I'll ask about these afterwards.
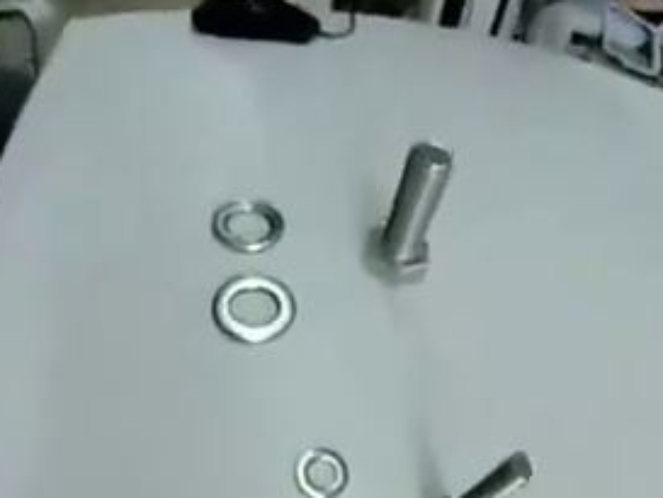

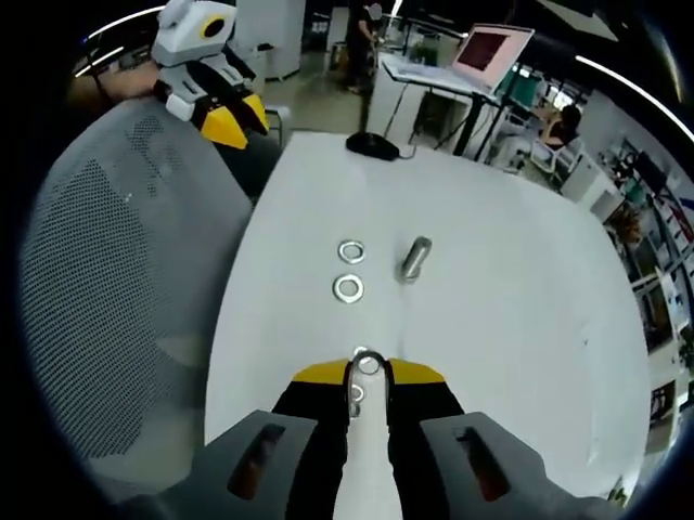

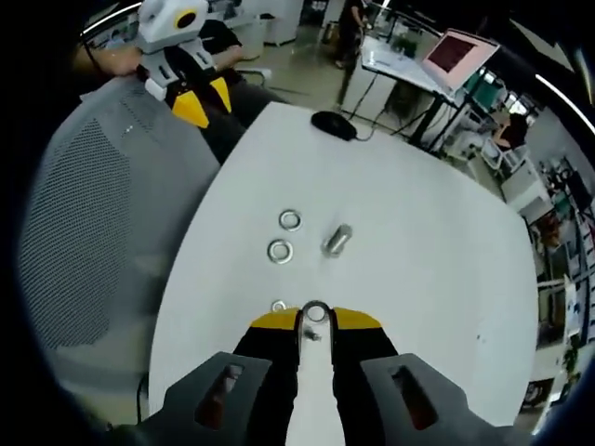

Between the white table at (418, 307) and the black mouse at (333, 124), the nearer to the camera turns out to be the white table.
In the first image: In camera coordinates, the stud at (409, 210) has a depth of twenty-two centimetres.
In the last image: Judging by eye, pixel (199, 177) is thirty centimetres from the camera.
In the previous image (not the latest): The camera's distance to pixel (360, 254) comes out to thirty centimetres.
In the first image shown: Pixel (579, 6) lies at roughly one hundred eighty-six centimetres from the camera.
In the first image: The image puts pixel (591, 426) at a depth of twenty-one centimetres.
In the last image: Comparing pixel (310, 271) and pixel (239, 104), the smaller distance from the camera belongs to pixel (310, 271).
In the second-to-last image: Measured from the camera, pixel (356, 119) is two hundred thirty centimetres away.
